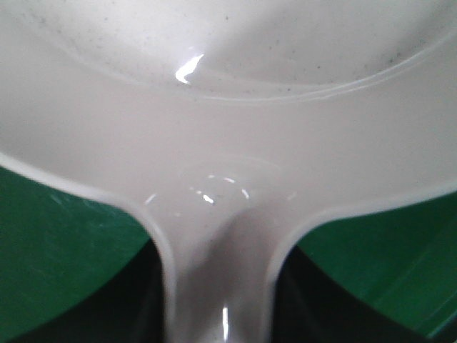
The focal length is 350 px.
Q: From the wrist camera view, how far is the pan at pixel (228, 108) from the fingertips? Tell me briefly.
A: Looks like 0.048 metres.
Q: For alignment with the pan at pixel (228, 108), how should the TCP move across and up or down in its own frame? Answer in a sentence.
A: It's 0.004 metres to the right and 0.041 metres up in the gripper's frame.
